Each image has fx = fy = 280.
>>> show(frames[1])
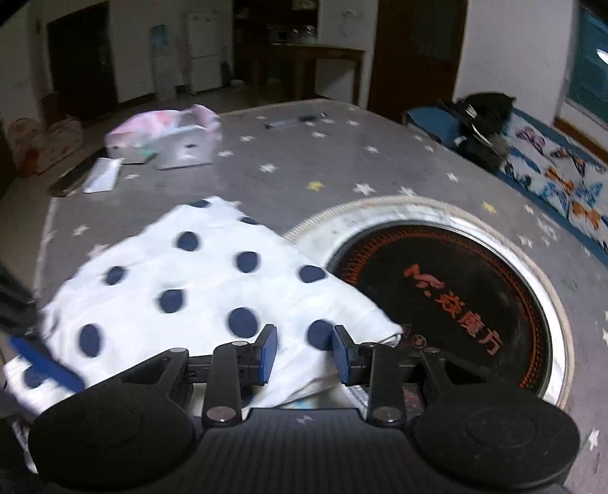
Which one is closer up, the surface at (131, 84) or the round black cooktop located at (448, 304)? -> the round black cooktop located at (448, 304)
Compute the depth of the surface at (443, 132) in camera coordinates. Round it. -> roughly 115 cm
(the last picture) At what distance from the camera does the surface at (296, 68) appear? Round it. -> roughly 189 cm
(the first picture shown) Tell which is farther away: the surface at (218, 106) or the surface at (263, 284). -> the surface at (218, 106)
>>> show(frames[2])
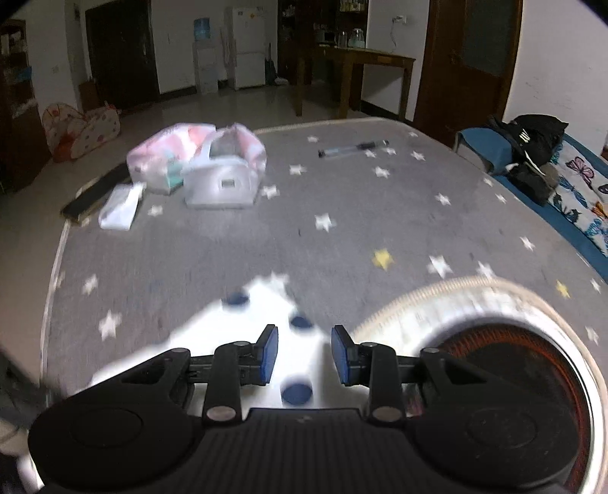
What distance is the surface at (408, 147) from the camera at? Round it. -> roughly 47 cm
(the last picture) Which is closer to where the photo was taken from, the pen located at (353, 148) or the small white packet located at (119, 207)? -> the small white packet
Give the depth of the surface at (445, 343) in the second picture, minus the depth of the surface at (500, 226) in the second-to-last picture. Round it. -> -10 cm
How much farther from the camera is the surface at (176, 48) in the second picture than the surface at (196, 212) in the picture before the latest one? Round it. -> 280 cm
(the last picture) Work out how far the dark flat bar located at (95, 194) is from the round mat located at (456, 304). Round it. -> roughly 49 cm
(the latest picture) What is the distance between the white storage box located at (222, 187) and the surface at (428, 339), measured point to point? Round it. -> roughly 26 cm
